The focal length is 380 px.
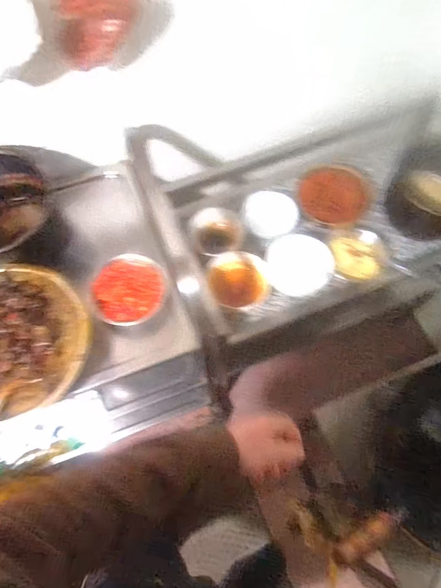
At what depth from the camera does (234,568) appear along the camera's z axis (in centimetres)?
118.6

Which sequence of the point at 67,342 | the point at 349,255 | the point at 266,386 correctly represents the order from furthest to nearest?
the point at 266,386
the point at 349,255
the point at 67,342

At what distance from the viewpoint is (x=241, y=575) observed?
3.875 feet

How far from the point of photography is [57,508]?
322mm

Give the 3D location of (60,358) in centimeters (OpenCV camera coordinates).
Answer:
(-28.8, 12.0, 66.6)

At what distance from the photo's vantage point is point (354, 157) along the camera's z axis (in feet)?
3.436

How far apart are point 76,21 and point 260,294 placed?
1.896 feet

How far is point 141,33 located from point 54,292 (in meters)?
0.475

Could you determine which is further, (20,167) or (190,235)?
(190,235)

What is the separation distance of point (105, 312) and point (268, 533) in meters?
1.020

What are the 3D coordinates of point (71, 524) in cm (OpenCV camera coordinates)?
(-13.8, 21.5, 32.3)

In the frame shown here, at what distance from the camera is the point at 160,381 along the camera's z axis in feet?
3.776

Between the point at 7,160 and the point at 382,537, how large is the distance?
38.22 inches

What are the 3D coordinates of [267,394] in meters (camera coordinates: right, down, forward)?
(0.186, 0.408, 1.450)

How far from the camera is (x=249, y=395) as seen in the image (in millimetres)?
1475

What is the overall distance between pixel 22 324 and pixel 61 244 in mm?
325

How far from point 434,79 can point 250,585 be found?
5.386ft

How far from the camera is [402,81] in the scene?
1.148m

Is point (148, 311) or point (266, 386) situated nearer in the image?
point (148, 311)

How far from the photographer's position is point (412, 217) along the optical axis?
3.220 ft

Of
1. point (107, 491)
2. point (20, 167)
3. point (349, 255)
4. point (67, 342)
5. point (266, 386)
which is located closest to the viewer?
point (107, 491)

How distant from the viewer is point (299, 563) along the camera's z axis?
3.839 feet

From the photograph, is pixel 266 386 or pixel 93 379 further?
pixel 266 386
